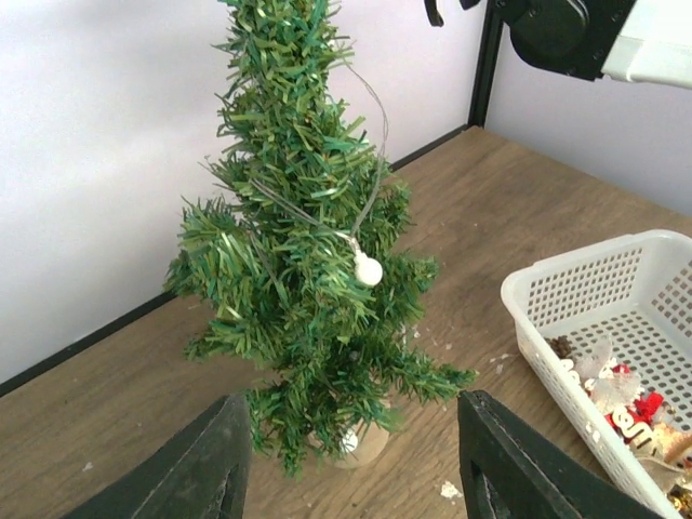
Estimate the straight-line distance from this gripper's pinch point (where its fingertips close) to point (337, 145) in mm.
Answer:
133

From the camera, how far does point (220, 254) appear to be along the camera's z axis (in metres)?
0.220

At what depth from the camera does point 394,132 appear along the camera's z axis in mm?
836

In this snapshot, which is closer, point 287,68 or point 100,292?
point 287,68

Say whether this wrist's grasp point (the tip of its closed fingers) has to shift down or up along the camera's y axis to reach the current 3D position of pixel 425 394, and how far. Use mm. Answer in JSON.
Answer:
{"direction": "down", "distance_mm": 54}

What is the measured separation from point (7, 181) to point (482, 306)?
0.593m

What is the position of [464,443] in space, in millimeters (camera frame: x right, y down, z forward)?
(24, 39, 90)

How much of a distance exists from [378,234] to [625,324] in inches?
17.87

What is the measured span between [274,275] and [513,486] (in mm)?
188

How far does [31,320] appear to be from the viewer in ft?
1.803

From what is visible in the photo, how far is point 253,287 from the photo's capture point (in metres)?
0.240

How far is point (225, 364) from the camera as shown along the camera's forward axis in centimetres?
55.0

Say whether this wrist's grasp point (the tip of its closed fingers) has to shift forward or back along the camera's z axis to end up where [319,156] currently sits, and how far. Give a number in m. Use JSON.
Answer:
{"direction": "forward", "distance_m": 0.100}

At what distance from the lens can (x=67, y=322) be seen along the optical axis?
58.6 centimetres

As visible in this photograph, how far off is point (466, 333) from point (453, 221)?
0.230 meters

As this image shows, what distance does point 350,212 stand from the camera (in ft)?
0.793

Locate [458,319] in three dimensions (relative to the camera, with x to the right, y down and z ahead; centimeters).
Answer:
(14.9, 7.7, 58.1)

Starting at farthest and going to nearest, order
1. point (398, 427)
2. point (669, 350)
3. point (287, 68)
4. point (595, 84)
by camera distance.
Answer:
point (595, 84)
point (669, 350)
point (398, 427)
point (287, 68)

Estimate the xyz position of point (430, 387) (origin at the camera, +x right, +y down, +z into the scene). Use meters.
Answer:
(0.053, 0.082, 0.279)

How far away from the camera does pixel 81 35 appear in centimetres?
42.9

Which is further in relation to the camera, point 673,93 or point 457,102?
point 457,102

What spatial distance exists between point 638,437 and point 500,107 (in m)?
0.736

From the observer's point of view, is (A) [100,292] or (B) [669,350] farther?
(A) [100,292]

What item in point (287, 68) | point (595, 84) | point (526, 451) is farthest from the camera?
point (595, 84)

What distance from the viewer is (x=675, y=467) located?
40.2 centimetres

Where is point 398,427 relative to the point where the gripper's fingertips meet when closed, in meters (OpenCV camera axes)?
(0.054, 0.152, 0.386)

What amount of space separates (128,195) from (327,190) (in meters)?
0.447
